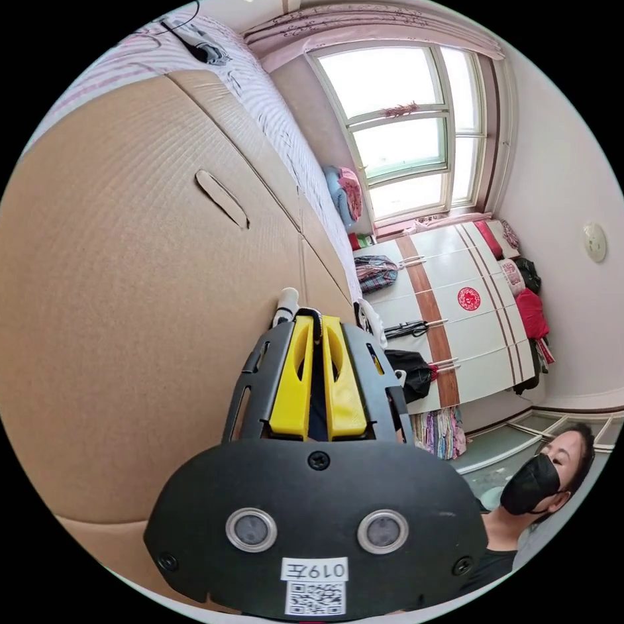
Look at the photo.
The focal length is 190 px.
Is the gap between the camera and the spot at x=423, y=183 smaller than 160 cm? no
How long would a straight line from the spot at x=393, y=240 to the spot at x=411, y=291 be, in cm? My estimate is 124.3 cm.
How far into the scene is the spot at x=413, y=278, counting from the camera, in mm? 3106 mm, roughly.
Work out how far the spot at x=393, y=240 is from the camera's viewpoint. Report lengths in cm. 356.3 cm or so.
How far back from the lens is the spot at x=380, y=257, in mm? Maybe 3310 mm.
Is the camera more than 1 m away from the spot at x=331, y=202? yes
